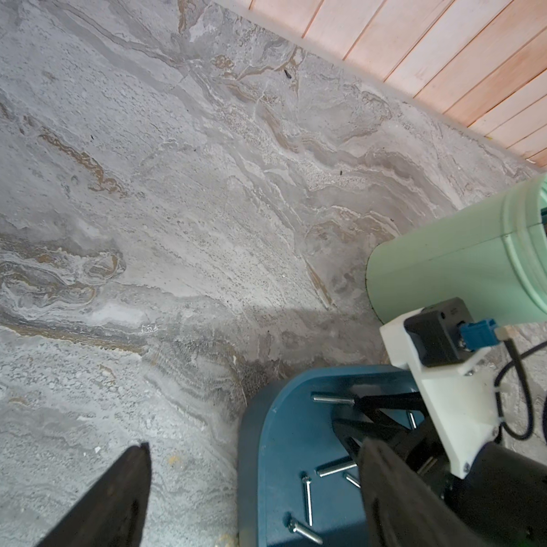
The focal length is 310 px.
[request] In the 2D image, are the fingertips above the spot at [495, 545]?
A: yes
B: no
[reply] A: yes
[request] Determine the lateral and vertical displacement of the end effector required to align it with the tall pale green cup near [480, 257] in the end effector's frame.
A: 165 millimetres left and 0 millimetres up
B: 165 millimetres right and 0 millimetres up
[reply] B: 165 millimetres right and 0 millimetres up
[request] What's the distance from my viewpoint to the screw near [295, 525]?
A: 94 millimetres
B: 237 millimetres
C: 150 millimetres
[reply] B: 237 millimetres
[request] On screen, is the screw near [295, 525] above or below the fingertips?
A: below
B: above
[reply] A: below
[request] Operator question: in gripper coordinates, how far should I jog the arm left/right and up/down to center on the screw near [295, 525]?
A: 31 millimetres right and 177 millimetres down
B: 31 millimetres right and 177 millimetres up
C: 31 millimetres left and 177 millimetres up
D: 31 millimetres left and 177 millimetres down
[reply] A: 31 millimetres right and 177 millimetres down
